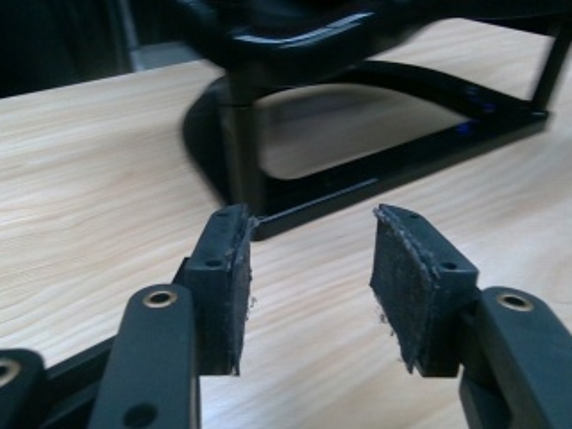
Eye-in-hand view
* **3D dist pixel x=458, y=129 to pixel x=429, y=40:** 30.0 centimeters.
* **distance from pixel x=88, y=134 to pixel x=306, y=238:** 23.6 centimeters.
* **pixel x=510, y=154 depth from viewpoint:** 28.4 centimeters.
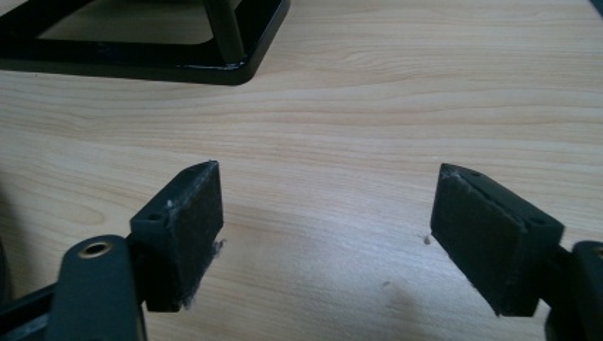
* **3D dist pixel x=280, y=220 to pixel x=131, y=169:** 9.1 centimeters.
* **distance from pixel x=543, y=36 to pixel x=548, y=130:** 10.0 centimeters.
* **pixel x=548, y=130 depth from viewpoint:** 16.2 centimeters.
